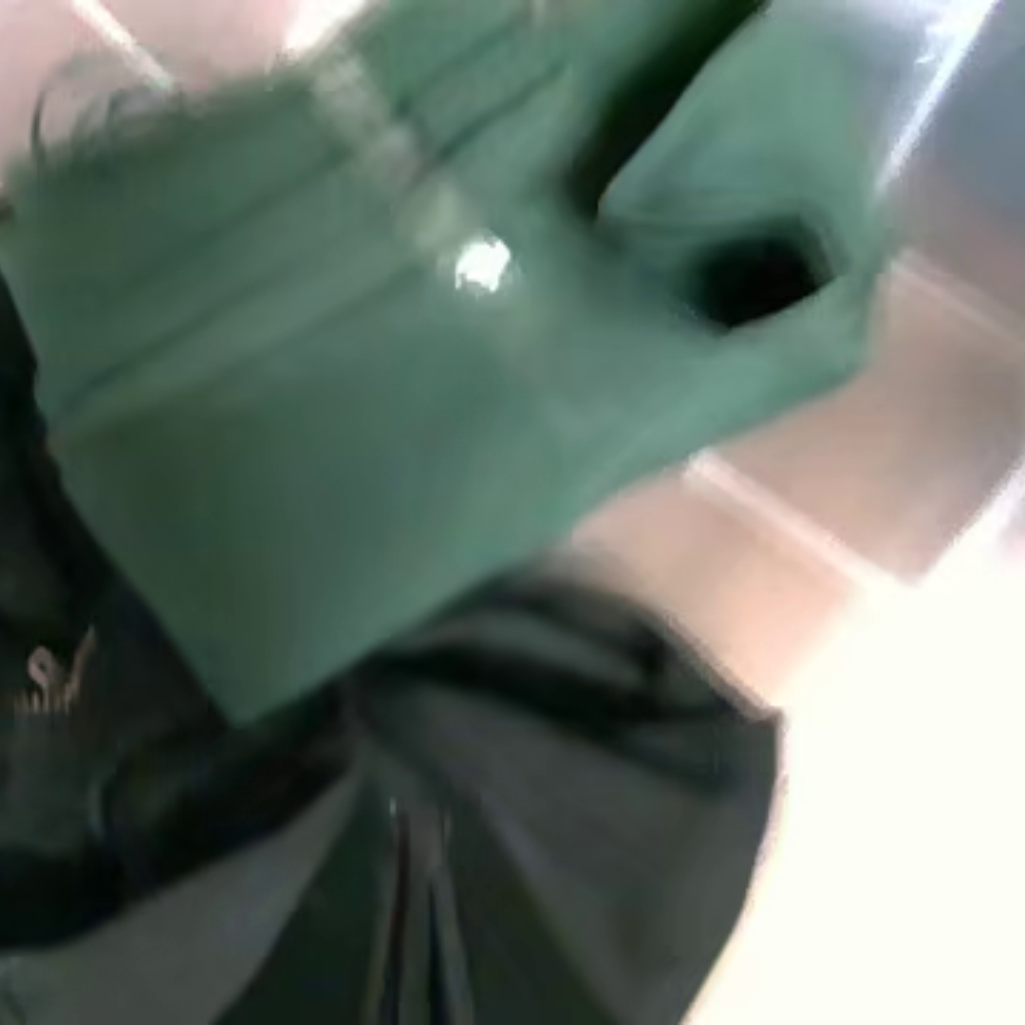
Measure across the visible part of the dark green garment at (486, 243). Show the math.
Actual size ≈ 16.6 cm
Edges: (65, 489), (823, 48)
Size in the image = √((823 - 65)² + (489 - 48)²) = 877 px
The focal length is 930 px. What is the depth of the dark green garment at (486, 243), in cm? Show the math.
Distance = focal length · actual size / size in the image = 930 · 16.6 / 877 = 17.6 cm
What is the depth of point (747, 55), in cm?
15.7
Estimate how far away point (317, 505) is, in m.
0.191
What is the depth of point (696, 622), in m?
0.247
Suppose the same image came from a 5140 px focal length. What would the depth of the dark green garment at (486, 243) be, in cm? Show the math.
Distance = focal length · actual size / size in the image = 5140 · 16.6 / 877 = 97.3 cm
